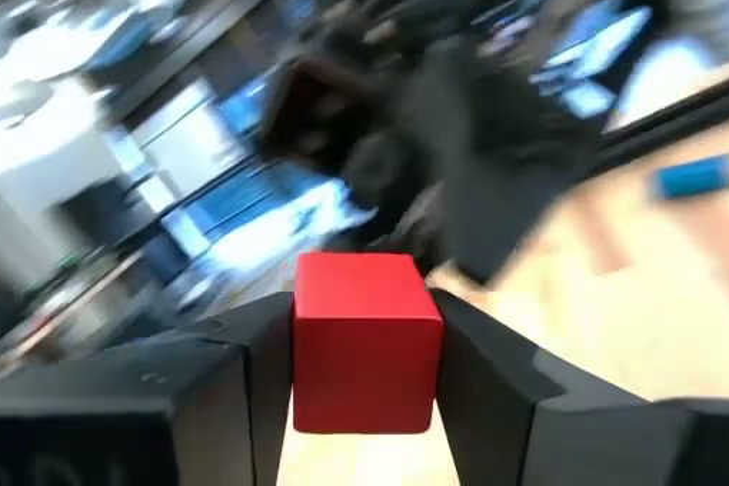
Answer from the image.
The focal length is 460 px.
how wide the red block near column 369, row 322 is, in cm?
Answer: Something like 3 centimetres.
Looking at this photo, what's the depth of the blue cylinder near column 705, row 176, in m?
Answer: The blue cylinder near column 705, row 176 sits about 0.44 metres away.
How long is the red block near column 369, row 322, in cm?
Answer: About 4 centimetres.
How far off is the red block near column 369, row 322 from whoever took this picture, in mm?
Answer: 88 millimetres.
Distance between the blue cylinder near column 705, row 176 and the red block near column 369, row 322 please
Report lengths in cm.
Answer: The distance is about 52 centimetres.
